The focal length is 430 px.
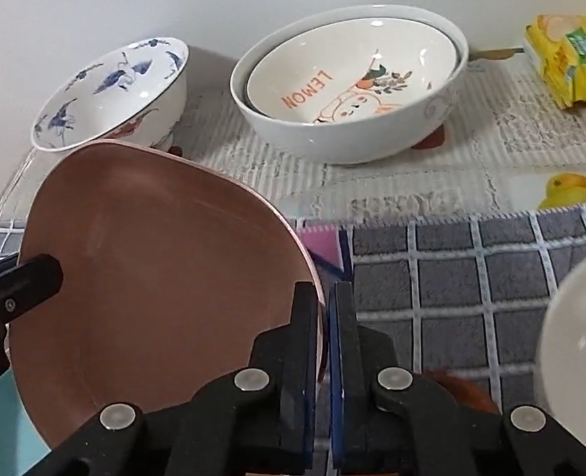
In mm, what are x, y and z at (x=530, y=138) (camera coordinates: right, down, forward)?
(191, -76, 301)

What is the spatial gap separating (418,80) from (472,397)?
27.6cm

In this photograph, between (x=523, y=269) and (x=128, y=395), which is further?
(x=523, y=269)

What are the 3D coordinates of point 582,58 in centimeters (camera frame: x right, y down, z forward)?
(23.7, -14.1, 26.9)

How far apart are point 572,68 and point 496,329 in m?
0.224

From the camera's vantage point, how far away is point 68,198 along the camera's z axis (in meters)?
0.162

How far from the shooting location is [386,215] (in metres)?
0.285

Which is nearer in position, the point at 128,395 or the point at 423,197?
the point at 128,395

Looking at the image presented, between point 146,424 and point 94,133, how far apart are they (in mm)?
439

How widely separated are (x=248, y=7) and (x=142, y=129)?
17.6 centimetres

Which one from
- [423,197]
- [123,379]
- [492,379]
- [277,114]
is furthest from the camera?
[277,114]

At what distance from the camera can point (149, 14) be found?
16.01 inches

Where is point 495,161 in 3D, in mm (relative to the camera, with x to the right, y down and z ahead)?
(155, -56, 297)

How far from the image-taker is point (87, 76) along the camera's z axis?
0.423 metres

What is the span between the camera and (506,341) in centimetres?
21.4

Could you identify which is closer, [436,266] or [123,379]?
[123,379]

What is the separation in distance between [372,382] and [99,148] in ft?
0.426

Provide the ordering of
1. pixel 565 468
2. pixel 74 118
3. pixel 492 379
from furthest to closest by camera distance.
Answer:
pixel 74 118 > pixel 492 379 > pixel 565 468

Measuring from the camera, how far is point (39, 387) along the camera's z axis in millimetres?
160

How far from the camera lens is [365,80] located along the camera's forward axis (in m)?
0.380

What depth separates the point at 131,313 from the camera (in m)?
0.165

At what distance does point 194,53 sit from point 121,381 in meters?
0.384

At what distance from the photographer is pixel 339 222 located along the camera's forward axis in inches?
11.48
